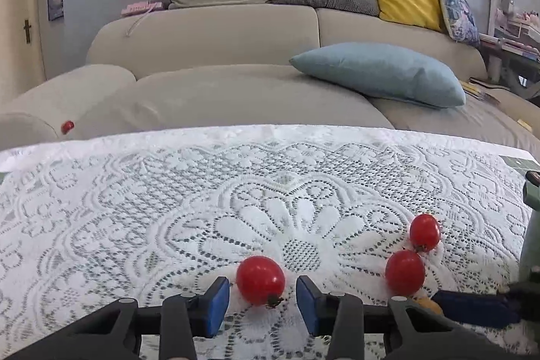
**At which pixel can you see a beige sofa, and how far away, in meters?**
<223, 91>, 0.574 m

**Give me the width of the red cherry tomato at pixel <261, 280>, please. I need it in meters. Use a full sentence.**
The physical width of the red cherry tomato at pixel <261, 280> comes out to 0.031 m.

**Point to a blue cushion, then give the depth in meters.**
<379, 72>, 0.573 m

